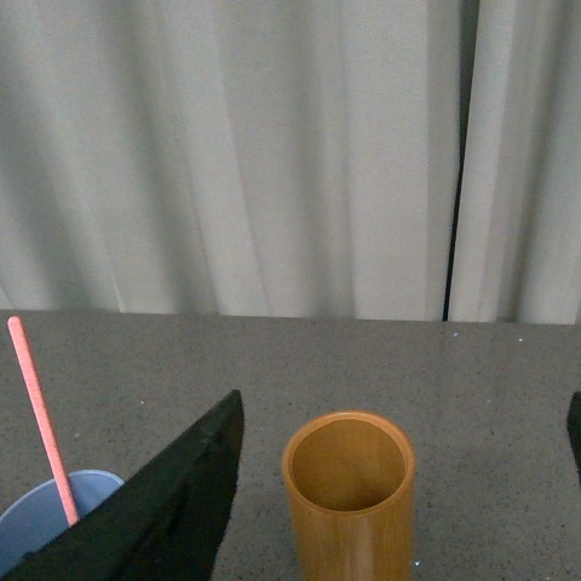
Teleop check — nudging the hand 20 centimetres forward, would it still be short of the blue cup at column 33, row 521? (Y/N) N.
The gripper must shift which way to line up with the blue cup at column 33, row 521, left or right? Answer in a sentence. To line up with the blue cup at column 33, row 521, the gripper must shift left.
